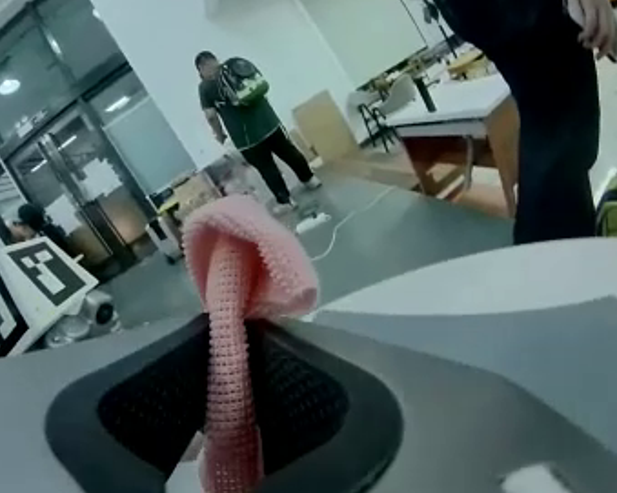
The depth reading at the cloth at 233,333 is 0.10 m.
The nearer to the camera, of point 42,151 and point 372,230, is point 372,230.
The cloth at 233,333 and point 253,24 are 3.99 m apart.
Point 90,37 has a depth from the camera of 2.21 m.
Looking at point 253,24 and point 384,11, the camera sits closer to point 253,24.
